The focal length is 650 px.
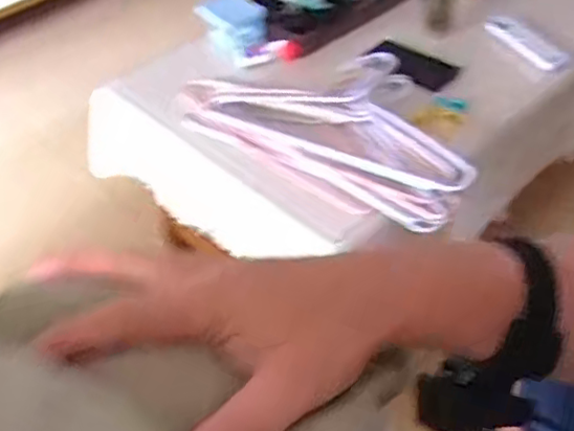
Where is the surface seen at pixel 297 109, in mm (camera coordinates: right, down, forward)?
(17, -159, 978)

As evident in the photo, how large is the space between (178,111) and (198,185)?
122 millimetres

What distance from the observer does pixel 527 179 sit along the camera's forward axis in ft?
4.012

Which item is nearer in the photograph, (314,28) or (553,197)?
(314,28)

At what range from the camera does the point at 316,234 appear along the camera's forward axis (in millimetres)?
848

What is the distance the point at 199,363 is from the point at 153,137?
2.570ft

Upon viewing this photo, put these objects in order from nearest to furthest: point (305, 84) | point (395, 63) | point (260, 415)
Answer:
point (260, 415)
point (395, 63)
point (305, 84)

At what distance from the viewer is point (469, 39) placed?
1.020 meters

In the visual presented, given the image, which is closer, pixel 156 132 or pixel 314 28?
pixel 156 132

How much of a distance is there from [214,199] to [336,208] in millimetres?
230

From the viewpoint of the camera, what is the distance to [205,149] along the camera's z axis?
0.961 meters

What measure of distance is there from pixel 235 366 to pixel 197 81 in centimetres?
83.7

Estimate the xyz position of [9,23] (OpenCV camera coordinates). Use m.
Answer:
(-0.820, -0.570, 1.990)

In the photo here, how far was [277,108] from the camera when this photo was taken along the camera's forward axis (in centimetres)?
99.6

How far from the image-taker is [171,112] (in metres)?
1.027

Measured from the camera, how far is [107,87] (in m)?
1.105

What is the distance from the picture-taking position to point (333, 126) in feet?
3.104

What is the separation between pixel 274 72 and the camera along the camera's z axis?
1067 millimetres

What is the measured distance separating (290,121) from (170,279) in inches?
26.83

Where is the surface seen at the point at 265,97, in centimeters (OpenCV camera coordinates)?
(-3.3, -18.2, 101.4)

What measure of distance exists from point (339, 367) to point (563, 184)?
117.0 centimetres

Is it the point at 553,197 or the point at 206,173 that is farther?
the point at 553,197

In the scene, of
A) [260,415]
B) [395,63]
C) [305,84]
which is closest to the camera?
[260,415]
